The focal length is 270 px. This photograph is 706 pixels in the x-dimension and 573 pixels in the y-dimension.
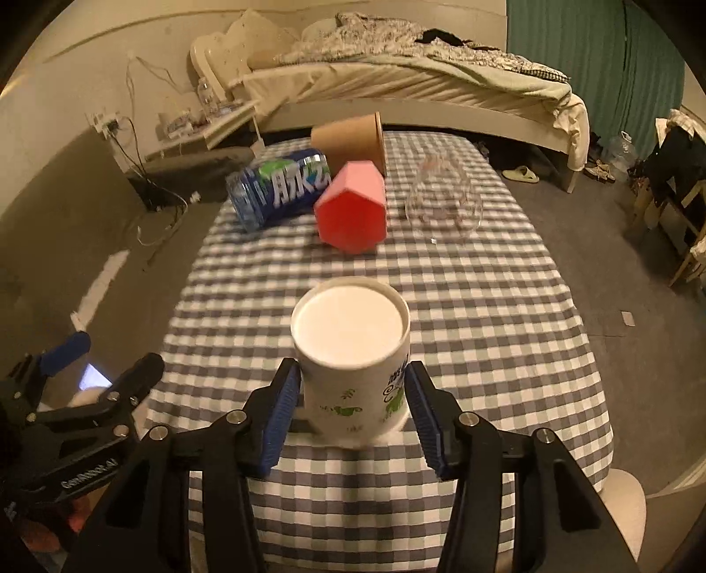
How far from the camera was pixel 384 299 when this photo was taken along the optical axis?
0.12 meters

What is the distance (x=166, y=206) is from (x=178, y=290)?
1.518 ft

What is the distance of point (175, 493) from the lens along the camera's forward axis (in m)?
0.05

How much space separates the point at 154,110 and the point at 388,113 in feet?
3.72

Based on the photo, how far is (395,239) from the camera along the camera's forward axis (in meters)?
0.26

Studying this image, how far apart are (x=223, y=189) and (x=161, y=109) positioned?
0.77m

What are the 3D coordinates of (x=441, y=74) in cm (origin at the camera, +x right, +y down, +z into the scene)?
(40.4, -101.5, 88.9)

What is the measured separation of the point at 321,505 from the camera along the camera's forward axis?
0.13 metres

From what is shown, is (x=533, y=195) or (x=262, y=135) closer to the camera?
(x=533, y=195)

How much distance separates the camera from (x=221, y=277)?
0.25m

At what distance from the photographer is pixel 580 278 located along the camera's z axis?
81.3cm

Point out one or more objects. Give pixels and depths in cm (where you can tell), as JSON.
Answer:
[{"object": "clear glass", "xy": [444, 196]}, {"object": "brown paper cup", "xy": [353, 139], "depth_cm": 27.9}, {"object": "blue plastic bottle", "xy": [277, 187], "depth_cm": 25.6}, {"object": "checked tablecloth", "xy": [486, 318], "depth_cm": 20.2}, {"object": "pink faceted cup", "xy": [353, 212], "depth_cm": 22.0}]

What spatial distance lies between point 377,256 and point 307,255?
0.07 m

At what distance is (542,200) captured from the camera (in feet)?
3.65

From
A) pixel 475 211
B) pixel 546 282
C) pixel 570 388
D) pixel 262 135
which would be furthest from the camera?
pixel 262 135

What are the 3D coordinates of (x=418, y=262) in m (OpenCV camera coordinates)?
(0.060, -0.030, 0.242)

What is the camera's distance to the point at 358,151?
0.28 meters
